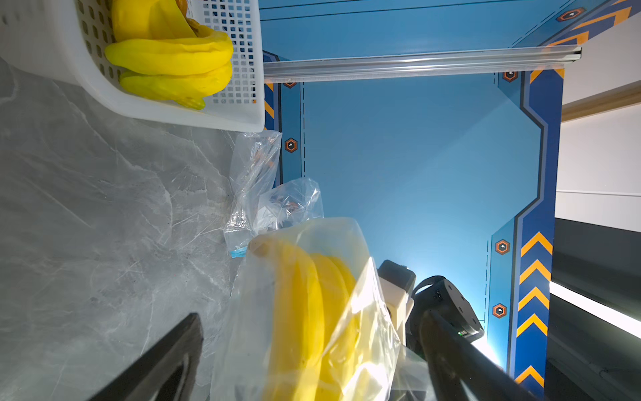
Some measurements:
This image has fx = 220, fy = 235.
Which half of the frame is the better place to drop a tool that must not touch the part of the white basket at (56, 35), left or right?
right

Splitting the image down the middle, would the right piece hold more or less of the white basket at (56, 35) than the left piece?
less

